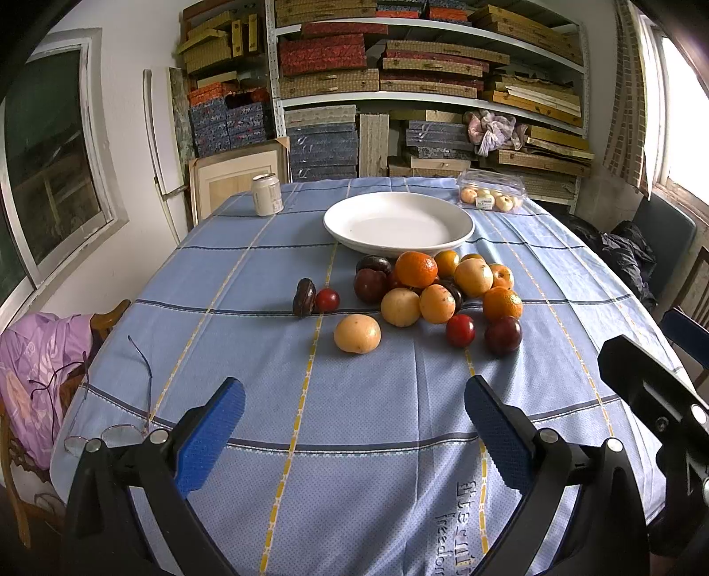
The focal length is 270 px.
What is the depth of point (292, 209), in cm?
57.8
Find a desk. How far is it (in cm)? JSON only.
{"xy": [221, 275], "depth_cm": 38.6}
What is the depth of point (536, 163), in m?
1.120
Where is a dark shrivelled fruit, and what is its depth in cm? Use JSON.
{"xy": [304, 297], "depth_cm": 28.9}
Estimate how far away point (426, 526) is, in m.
0.132
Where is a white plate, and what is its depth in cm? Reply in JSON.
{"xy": [399, 221], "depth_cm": 48.4}
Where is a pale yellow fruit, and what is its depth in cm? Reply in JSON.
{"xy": [356, 334], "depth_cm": 25.2}
